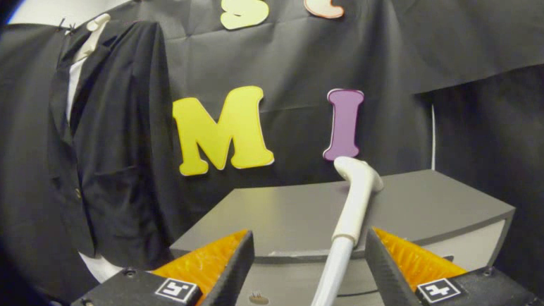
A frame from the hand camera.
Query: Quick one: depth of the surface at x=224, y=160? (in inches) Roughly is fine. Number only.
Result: 32
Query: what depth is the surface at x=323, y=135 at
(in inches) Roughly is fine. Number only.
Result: 31
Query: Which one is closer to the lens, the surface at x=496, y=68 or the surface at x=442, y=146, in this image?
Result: surface at x=496, y=68
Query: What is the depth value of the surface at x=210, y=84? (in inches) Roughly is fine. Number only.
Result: 30
